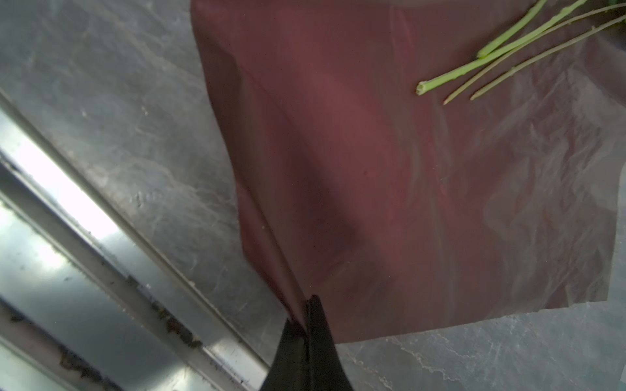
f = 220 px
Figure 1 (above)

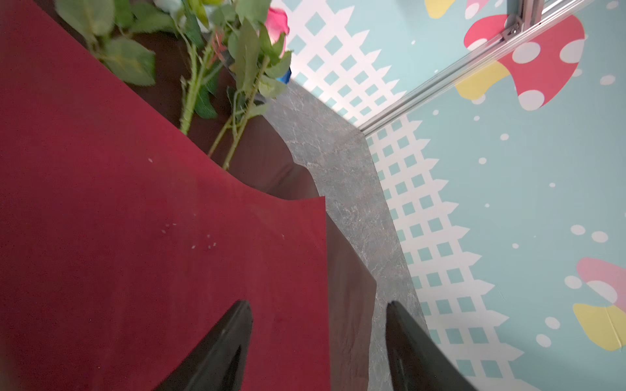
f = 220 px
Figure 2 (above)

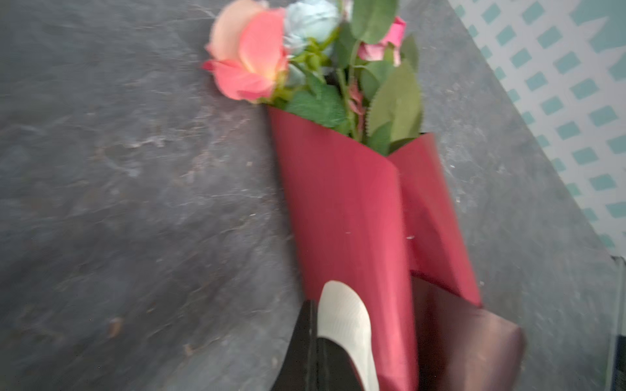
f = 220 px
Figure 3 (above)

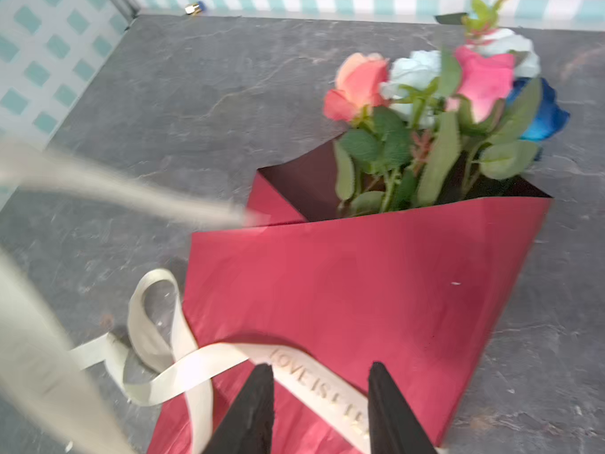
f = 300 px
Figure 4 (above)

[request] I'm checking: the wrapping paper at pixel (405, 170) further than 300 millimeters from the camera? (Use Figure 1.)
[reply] No
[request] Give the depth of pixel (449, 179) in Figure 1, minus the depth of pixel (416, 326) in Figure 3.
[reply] 23 millimeters
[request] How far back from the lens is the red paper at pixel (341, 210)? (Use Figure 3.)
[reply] 141 millimeters
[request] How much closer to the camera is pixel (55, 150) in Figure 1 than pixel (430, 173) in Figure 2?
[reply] 522 millimeters
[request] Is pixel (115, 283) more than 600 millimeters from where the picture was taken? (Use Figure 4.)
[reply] No
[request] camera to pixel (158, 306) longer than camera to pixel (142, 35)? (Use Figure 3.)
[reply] No
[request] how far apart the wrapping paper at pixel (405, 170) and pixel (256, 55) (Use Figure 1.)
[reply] 109 millimeters
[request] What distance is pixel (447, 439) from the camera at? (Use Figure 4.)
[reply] 223 millimeters
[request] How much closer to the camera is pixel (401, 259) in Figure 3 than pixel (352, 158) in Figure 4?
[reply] 152 millimeters
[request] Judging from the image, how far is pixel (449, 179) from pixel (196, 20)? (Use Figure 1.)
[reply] 180 millimeters
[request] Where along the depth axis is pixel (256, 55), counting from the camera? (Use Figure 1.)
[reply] 105 millimeters
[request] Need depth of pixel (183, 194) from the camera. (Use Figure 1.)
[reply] 96 millimeters
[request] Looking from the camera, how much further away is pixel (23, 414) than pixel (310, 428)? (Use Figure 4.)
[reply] 140 millimeters
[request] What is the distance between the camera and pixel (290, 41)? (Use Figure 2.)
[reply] 422 millimeters
